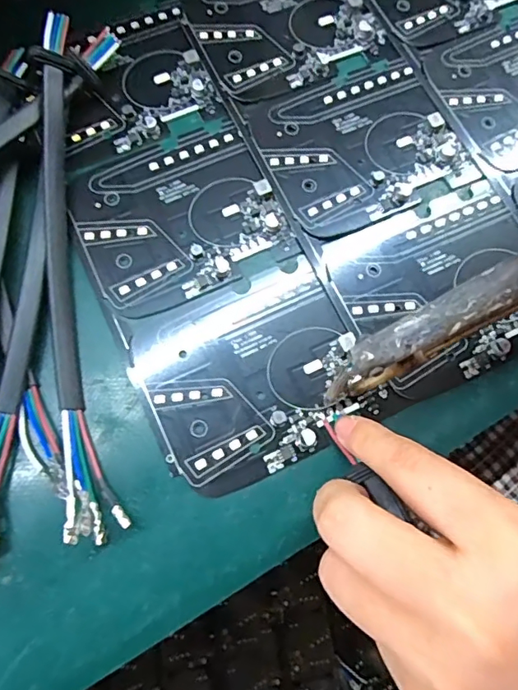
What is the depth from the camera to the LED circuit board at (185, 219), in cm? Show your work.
Edges: (85, 260), (269, 183)
Actual size across the view: about 8.9 cm
Apparent size = sqrt((269 - 85)^2 + (260 - 183)^2) = 199 px
Focal length: about 510 px
Distance from the camera = focal length * actual size / apparent size = 510 * 8.9 / 199 = 22.8 cm
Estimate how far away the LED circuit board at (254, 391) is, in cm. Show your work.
Edges: (151, 423), (352, 335)
Actual size across the view: about 9.0 cm
Apparent size = sqrt((352 - 151)^2 + (423 - 335)^2) = 219 px
Distance from the camera = focal length * actual size / apparent size = 510 * 9.0 / 219 = 21.0 cm
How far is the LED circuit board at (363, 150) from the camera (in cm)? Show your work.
Edges: (276, 180), (439, 112)
Actual size across the view: about 8.3 cm
Apparent size = sqrt((439 - 276)^2 + (180 - 112)^2) = 177 px
Distance from the camera = focal length * actual size / apparent size = 510 * 8.3 / 177 = 23.9 cm
